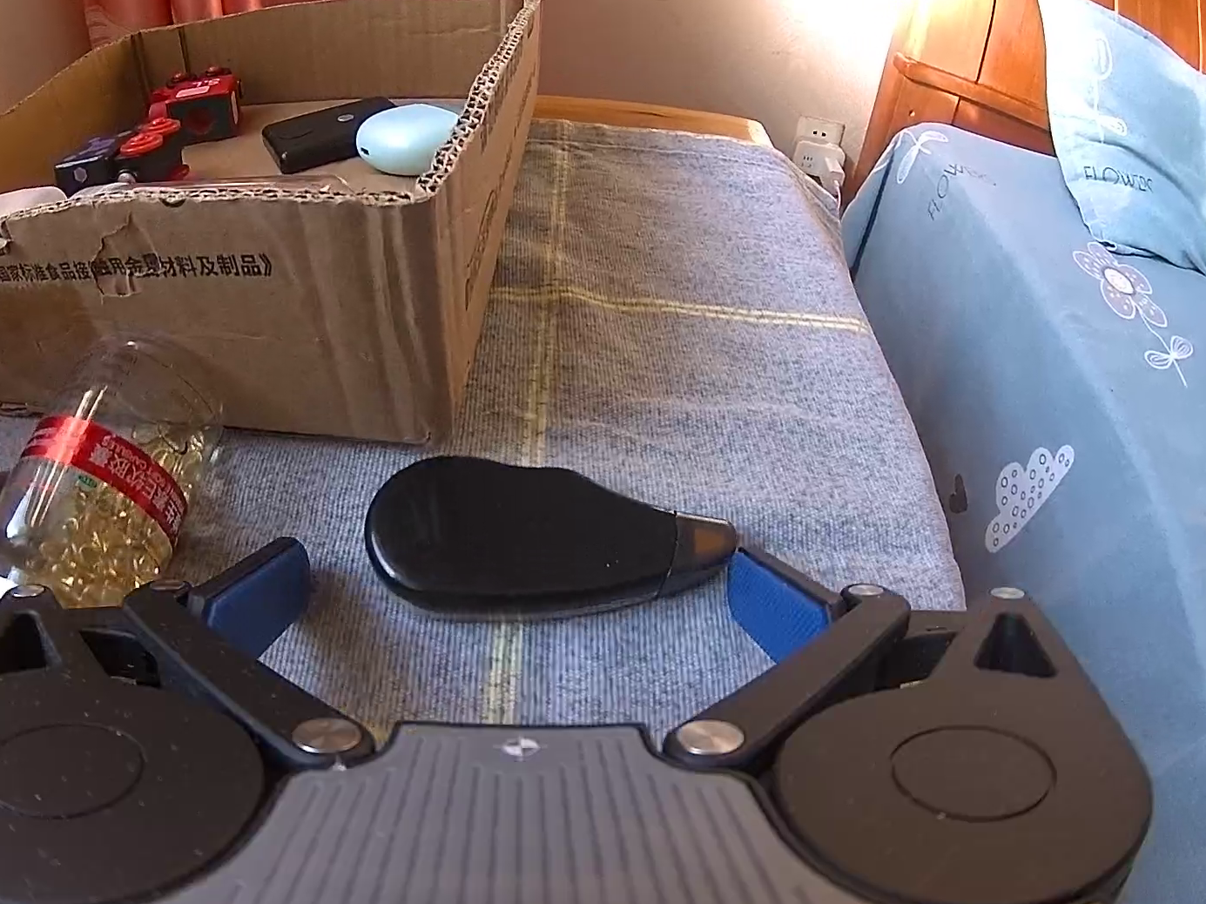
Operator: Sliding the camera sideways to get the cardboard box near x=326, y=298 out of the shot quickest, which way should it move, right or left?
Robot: right
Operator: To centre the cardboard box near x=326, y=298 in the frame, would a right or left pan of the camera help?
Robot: left
